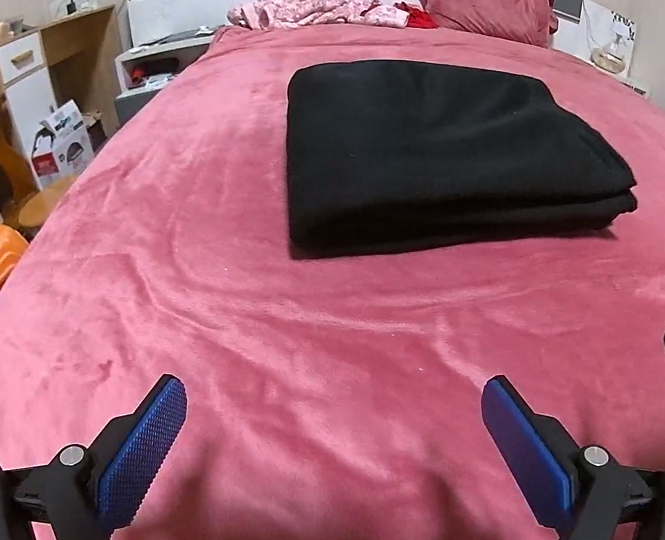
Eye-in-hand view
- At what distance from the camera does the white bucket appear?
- Not in the image
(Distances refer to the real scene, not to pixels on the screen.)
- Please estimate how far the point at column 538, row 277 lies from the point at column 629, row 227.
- Roughly 6.4 inches
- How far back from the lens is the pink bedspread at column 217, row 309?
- Roughly 8.3 inches
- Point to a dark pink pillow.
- column 484, row 5
